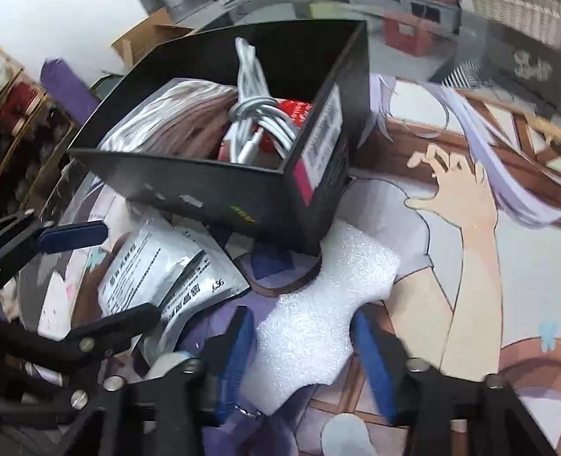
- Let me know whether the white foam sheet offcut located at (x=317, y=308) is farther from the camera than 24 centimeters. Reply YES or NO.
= NO
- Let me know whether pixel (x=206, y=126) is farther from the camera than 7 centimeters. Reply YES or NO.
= YES
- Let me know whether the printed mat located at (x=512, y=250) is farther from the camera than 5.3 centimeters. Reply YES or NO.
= YES
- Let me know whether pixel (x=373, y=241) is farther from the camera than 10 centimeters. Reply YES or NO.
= YES
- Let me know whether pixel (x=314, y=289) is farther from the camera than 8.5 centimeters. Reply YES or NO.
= YES
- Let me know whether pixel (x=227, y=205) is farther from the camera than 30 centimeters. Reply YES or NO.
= NO
